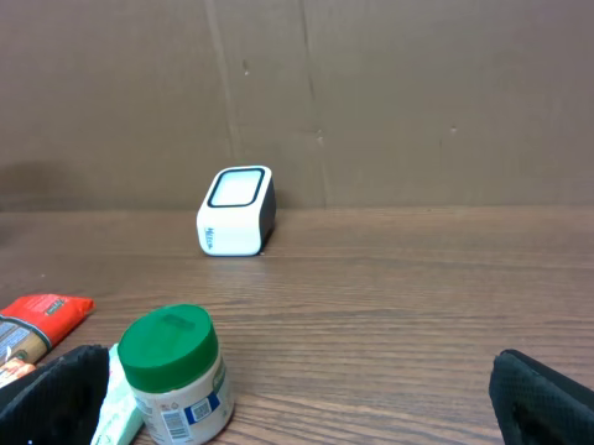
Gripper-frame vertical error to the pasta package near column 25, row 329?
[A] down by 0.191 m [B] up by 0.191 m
A
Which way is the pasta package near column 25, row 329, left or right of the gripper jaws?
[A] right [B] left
B
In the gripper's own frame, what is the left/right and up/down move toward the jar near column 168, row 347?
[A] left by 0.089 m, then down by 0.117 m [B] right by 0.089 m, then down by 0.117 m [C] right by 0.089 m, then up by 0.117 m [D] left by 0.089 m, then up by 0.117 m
A
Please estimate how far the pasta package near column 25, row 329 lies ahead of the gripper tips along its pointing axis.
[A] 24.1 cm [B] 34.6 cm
A
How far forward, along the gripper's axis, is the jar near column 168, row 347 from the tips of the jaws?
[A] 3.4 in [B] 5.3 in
B
